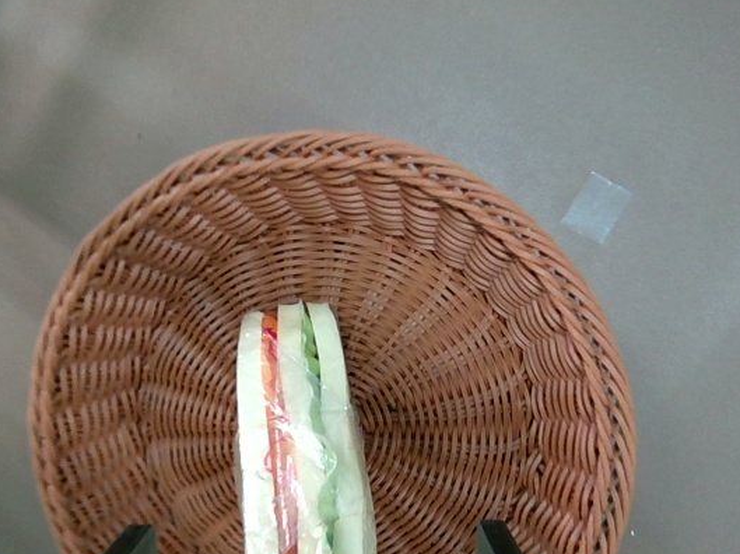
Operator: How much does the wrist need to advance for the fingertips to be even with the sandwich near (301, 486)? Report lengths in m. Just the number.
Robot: 0.053
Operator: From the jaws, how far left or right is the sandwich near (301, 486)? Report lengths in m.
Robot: left by 0.009
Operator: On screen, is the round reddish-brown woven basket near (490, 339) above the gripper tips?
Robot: yes
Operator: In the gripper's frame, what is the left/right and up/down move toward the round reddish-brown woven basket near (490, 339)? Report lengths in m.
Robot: right by 0.084, up by 0.028
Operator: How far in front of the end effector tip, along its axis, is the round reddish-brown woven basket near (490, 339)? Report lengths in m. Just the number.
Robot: 0.124
